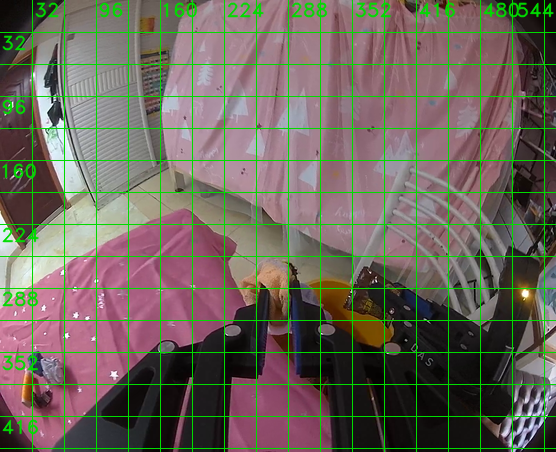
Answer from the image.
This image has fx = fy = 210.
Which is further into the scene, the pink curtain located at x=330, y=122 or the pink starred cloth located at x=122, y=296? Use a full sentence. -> Seen from the camera, of the pink curtain located at x=330, y=122 and the pink starred cloth located at x=122, y=296 the further one is the pink curtain.
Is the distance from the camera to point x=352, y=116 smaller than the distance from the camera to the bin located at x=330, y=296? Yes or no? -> no
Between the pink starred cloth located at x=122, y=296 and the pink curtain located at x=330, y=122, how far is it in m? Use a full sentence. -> The pink starred cloth located at x=122, y=296 lies at a distance from the pink curtain located at x=330, y=122 of about 0.899 metres.
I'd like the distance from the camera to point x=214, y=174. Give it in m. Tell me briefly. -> In camera coordinates, point x=214, y=174 has a depth of 1.267 metres.
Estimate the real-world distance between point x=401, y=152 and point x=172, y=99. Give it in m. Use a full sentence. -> A straight line from point x=401, y=152 to point x=172, y=99 would be 1.467 metres long.
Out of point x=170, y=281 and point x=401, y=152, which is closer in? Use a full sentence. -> In this photo, of point x=170, y=281 and point x=401, y=152, the one closer to the camera is point x=170, y=281.
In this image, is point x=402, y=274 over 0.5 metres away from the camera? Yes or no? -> yes
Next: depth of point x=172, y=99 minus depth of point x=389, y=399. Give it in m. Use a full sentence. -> The depth offset of point x=172, y=99 relative to point x=389, y=399 is 1.090 metres.
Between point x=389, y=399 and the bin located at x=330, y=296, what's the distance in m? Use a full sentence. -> The Euclidean distance from point x=389, y=399 to the bin located at x=330, y=296 measures 0.361 metres.
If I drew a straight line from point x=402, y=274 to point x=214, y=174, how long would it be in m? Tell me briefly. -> Point x=402, y=274 and point x=214, y=174 are 1.201 metres apart.
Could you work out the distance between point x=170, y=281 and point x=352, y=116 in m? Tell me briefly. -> The Euclidean distance from point x=170, y=281 to point x=352, y=116 measures 0.897 metres.
